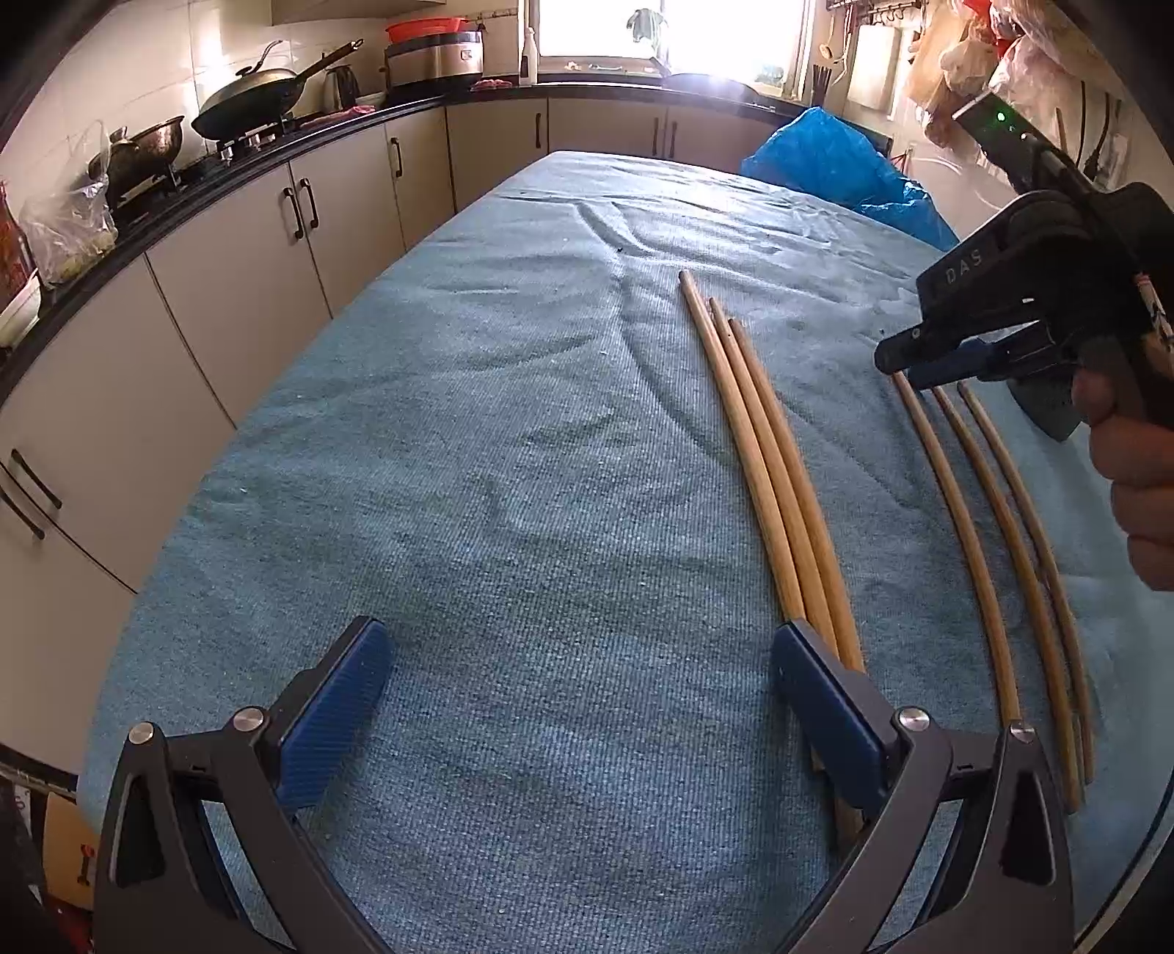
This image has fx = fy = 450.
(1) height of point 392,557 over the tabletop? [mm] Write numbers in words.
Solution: Zero millimetres.
